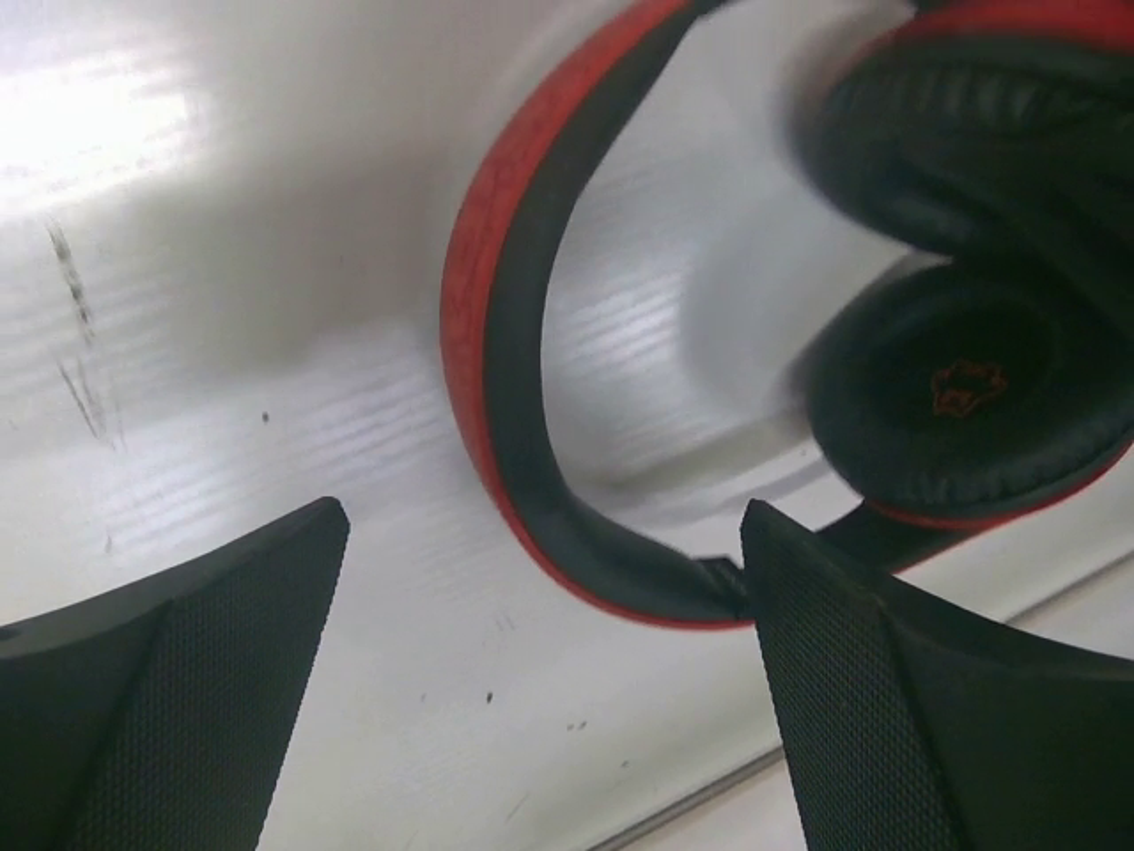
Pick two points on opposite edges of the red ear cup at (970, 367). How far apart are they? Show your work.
Physical size ≈ 7.1 cm
Endpoints: (970, 266), (970, 525)
Size in pixels = 525 - 266 = 259 px
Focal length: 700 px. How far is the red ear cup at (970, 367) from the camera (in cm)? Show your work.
Depth = focal length × physical size / size in pixels = 700 × 7.1 / 259 = 19.2 cm
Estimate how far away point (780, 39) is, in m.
0.188
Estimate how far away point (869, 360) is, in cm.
20.5
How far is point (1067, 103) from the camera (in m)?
0.134
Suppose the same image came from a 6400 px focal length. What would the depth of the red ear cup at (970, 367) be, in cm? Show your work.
Depth = focal length × physical size / size in pixels = 6400 × 7.1 / 259 = 175.4 cm
